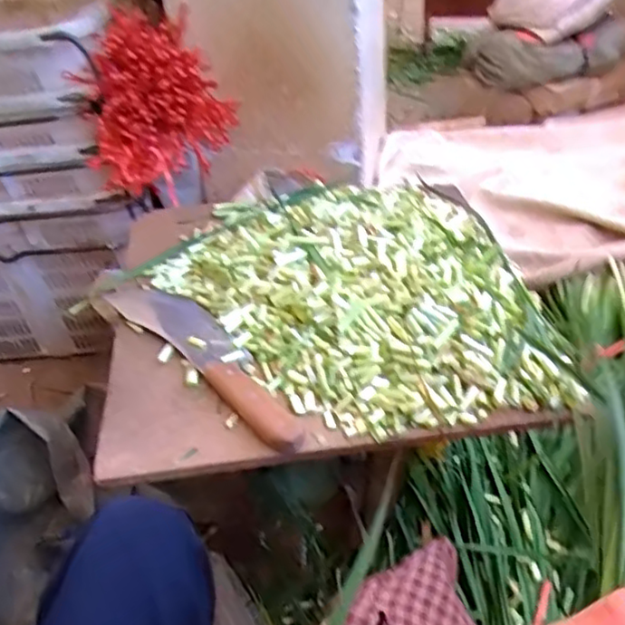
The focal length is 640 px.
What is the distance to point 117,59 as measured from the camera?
0.876 m

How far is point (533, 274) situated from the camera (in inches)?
39.34

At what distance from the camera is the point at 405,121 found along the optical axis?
2033 mm

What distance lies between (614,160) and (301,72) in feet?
2.584

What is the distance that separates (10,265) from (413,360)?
0.792 m

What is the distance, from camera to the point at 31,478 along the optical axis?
894 millimetres

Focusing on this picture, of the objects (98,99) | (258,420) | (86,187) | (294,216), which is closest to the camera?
(258,420)

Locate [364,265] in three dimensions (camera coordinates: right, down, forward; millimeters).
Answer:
(56, -50, 687)

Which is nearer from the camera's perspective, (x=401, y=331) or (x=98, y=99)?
(x=401, y=331)

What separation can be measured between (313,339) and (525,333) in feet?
0.692

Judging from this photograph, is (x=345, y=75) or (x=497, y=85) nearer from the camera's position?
(x=345, y=75)

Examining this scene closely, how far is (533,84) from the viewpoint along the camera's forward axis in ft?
5.763

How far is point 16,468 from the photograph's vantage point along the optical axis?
0.885 meters

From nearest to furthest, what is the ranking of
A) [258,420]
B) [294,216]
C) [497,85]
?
[258,420] < [294,216] < [497,85]

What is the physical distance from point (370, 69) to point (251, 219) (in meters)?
0.782

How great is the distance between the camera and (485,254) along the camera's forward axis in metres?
0.712

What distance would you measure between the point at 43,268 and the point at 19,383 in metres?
0.259

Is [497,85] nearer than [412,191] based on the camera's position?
No

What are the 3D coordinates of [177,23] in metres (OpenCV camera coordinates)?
(-0.195, -0.419, 0.923)

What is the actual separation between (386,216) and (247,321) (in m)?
0.227

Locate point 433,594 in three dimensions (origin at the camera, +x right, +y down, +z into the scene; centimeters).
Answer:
(9.4, 21.8, 49.3)

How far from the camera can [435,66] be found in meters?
2.506

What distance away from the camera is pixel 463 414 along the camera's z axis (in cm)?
57.7
